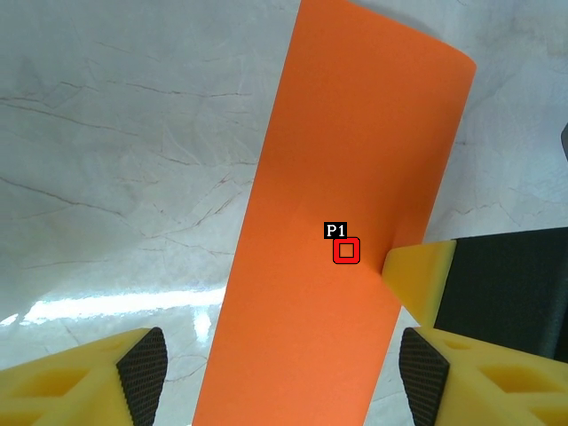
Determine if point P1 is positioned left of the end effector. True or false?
false
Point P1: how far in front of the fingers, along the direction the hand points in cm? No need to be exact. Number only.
9
